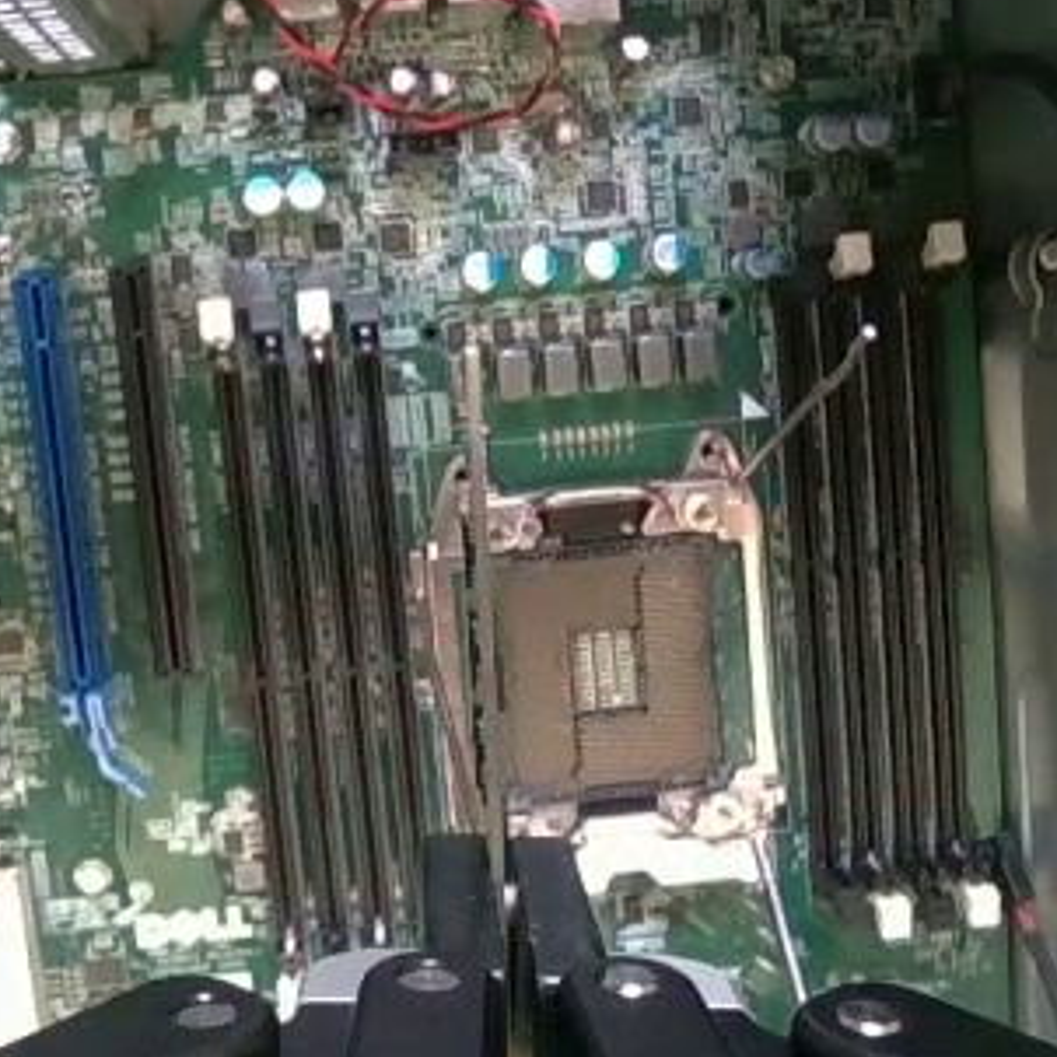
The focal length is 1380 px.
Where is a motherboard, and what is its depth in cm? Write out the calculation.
Pixel: (124, 502)
Edge pixels: (217, 8), (282, 993)
Span in pixels = √((282 - 217)² + (993 - 8)²) = 987 px
True span ≈ 22.2 cm
Distance = focal length × true span / span in pixels = 1380 × 22.2 / 987 = 31.0 cm
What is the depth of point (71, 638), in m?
0.302
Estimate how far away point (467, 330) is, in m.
0.308
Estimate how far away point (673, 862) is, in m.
0.313
